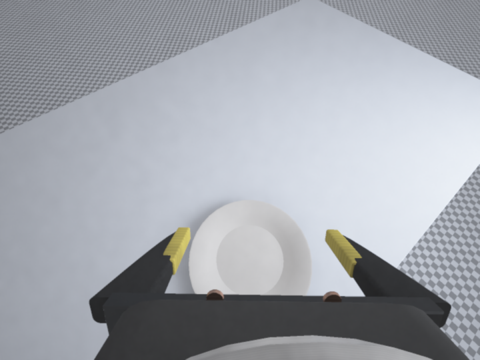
* **the spot at (314,278) position wrt fingertips:** 12 cm to the right / 20 cm down / 19 cm forward
* **fingers to the spot at (79,318) forward along the gripper's pointing direction:** 15 cm
* **the spot at (79,318) side-to-side offset relative to the gripper:** 27 cm to the left
* **the spot at (303,207) horizontal side vs hand:** Right
* **gripper advance to level with the plate at (250,252):** 22 cm
* **axial distance tip to the spot at (303,207):** 28 cm
* **gripper-frame vertical shift to the plate at (250,252):** 17 cm down
